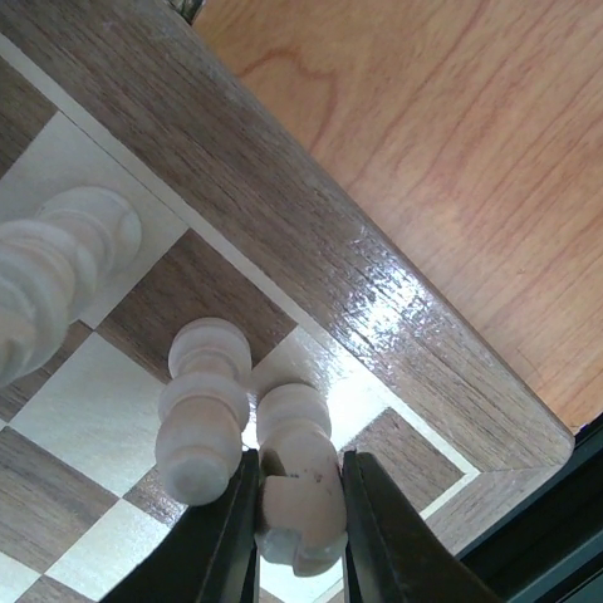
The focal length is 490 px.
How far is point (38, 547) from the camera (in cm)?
11.7
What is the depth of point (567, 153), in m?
0.13
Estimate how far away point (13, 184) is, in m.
0.09
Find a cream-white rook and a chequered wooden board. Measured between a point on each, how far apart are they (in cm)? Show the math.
Cream-white rook: at (302, 537), depth ~ 7.9 cm
Chequered wooden board: at (34, 501), depth ~ 11.3 cm
Offset in the image plane ~ 6.3 cm
Depth offset = 11.3 - 7.9 = 3.4 cm
Distance = sqrt(offset in the image plane**2 + depth offset**2) = sqrt(6.3**2 + 3.4**2) = 7.2 cm
